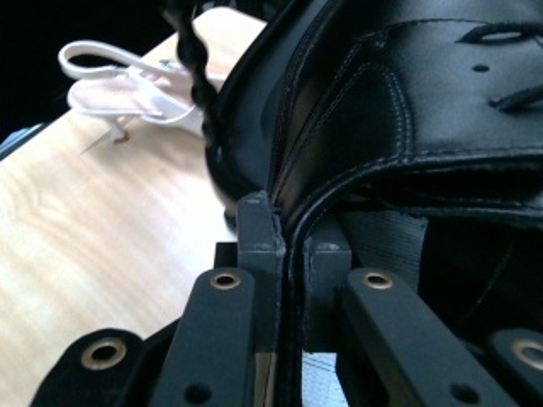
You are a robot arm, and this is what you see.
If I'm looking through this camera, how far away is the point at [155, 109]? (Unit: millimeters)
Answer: Depth: 346 mm.
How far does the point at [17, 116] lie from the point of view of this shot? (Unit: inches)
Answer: Around 39.2 in.
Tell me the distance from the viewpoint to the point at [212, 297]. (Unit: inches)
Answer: Roughly 2.7 in.
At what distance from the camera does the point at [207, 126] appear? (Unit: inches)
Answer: Maybe 9.0 in.
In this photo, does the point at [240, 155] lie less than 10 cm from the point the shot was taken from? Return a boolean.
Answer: False
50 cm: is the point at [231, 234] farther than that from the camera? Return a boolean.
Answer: False
